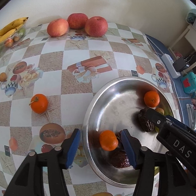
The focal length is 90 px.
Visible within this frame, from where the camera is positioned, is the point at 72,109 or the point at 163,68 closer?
the point at 72,109

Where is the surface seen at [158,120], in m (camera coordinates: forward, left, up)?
(0.113, -0.089, -0.032)

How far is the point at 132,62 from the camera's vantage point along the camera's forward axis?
0.247 meters

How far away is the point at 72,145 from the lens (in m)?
0.079

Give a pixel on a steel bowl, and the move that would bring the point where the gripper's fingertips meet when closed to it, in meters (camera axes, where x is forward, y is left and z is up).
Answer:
(110, 96), offset (0.060, -0.023, 0.049)

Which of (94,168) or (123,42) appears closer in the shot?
(94,168)

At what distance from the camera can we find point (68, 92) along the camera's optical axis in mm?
187

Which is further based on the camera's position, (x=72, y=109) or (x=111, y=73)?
(x=111, y=73)

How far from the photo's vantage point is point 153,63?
26.8cm

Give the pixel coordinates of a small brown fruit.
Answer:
[2,76]

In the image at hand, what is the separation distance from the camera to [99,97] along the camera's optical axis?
0.522ft

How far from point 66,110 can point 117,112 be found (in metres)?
0.105

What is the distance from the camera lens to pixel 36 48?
0.688ft

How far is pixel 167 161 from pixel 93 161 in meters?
0.107

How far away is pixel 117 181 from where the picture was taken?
0.367 ft

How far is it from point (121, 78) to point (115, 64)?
6.8 centimetres

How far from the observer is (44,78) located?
0.186 m

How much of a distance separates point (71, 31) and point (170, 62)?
0.424 meters

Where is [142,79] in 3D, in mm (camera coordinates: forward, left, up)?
(195, -102, 43)
